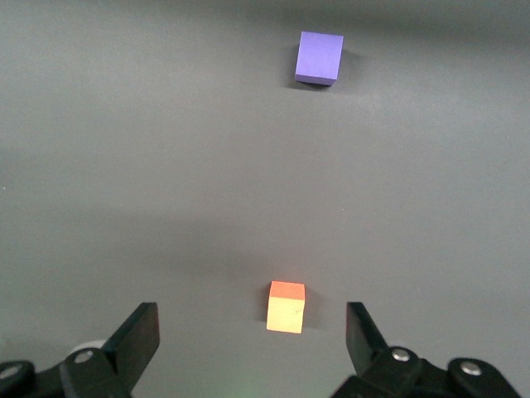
Q1. The orange block at 286,307 less wide than 0.13 m?
A1. yes

Q2. Which one is closer to the lens, the purple block at 319,57 or the orange block at 286,307, in this image?
A2. purple block

Q3. Measure how far the orange block at 286,307 and the purple block at 319,57 are from each other. [m] Just the number.
A3. 0.40

